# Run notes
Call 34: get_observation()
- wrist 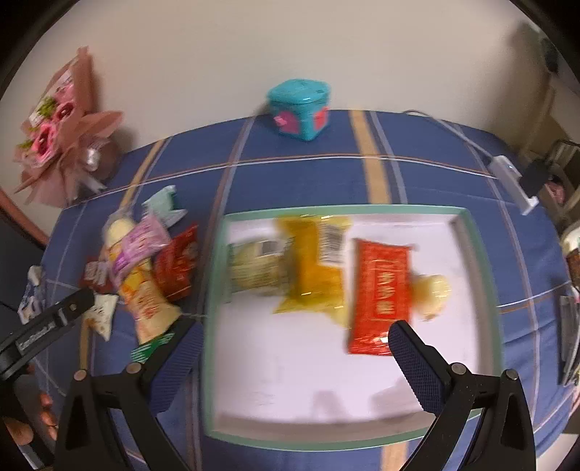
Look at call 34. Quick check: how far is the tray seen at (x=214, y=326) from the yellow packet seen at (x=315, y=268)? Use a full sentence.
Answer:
In the real scene, the tray seen at (x=214, y=326) and the yellow packet seen at (x=315, y=268) are separated by 10.9 centimetres, point to point.
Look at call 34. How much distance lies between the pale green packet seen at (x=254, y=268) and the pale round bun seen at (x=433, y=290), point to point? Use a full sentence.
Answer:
The vector from the pale green packet seen at (x=254, y=268) to the pale round bun seen at (x=433, y=290) has a length of 16.4 centimetres.
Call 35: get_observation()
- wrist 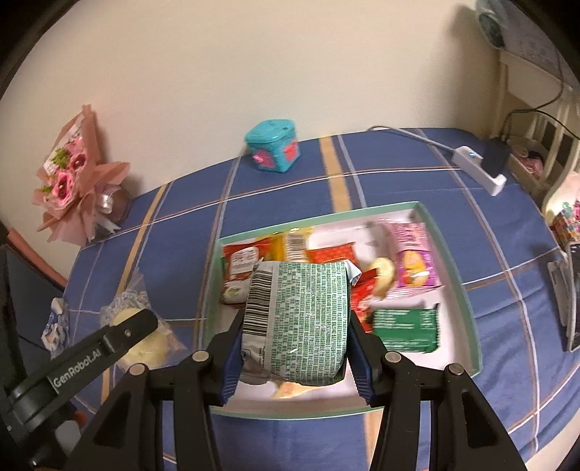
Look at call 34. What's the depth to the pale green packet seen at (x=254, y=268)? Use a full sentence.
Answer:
From the lens, the pale green packet seen at (x=254, y=268) is about 20.3 centimetres away.
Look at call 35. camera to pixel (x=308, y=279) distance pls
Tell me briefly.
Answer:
The range from the camera to pixel (x=308, y=279) is 10.7 centimetres.
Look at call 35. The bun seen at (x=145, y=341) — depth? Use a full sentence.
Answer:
The bun seen at (x=145, y=341) appears at a camera distance of 13.3 centimetres.
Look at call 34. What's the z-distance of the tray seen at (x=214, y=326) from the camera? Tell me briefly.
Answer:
The tray seen at (x=214, y=326) sits 19.3 centimetres from the camera.
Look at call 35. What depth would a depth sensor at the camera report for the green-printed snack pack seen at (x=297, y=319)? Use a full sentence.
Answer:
The depth of the green-printed snack pack seen at (x=297, y=319) is 9.7 centimetres.
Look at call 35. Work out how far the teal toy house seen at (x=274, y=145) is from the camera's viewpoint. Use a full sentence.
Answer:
From the lens, the teal toy house seen at (x=274, y=145) is about 35.0 centimetres away.
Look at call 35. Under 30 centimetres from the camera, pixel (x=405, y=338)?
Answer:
yes
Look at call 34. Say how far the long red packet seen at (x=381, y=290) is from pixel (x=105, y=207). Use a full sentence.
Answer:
As the crow flies, the long red packet seen at (x=381, y=290) to pixel (x=105, y=207) is 51.3 centimetres.
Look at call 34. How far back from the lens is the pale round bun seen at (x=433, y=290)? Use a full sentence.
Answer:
The pale round bun seen at (x=433, y=290) is at a depth of 16.6 centimetres.
